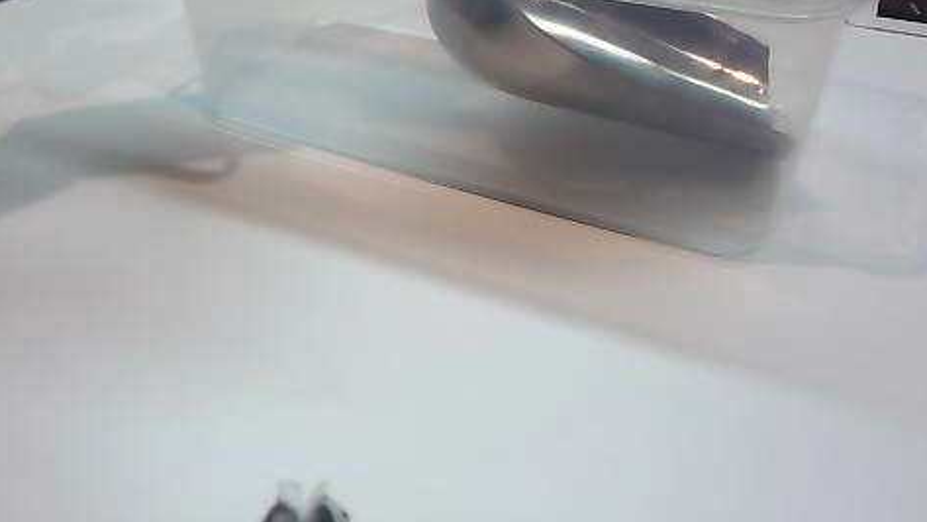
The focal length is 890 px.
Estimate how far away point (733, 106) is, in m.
0.32
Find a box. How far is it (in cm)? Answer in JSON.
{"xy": [318, 48], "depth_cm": 38.7}
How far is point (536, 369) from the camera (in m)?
0.29
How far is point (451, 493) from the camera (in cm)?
25.4
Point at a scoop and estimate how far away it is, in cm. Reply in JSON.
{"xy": [675, 71], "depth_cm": 31.9}
